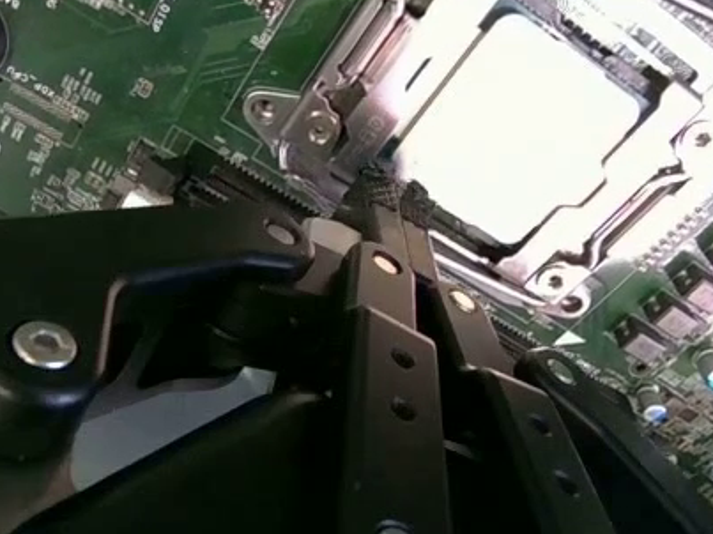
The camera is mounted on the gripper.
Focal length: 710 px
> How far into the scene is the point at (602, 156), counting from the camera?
Depth: 156mm.
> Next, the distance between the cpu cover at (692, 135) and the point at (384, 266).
The distance is about 81mm.
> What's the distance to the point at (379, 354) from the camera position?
Looks like 91mm.
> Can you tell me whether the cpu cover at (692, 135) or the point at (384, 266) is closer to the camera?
The point at (384, 266) is nearer.
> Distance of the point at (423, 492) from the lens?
It's 72mm away.
